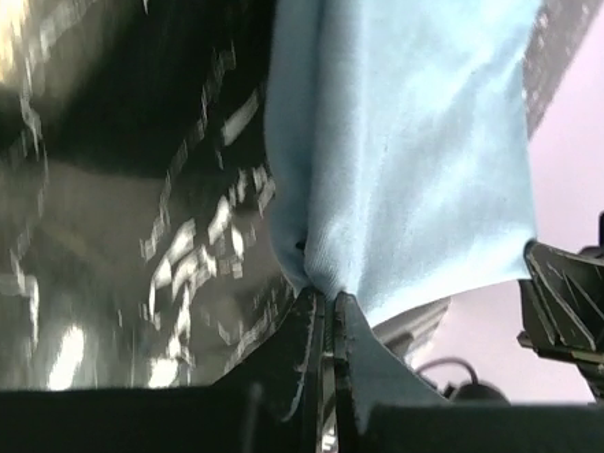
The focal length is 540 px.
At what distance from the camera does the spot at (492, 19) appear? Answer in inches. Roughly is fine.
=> 11
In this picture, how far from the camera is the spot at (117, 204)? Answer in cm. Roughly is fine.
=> 15
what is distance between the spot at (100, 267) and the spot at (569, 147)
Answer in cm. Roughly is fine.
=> 72
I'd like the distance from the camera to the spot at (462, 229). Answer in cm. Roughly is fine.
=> 27
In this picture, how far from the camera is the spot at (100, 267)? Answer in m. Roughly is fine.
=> 0.16
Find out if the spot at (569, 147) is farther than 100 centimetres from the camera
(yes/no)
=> No
